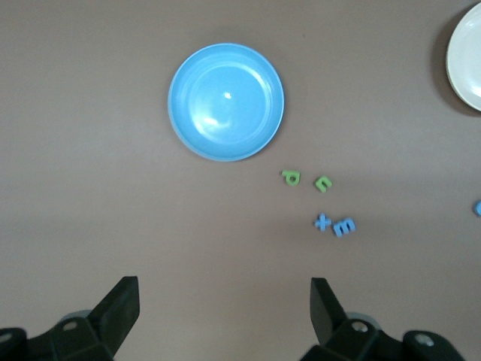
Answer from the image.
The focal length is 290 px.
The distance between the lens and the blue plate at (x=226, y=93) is 52.0 cm.
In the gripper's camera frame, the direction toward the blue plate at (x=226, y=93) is up.
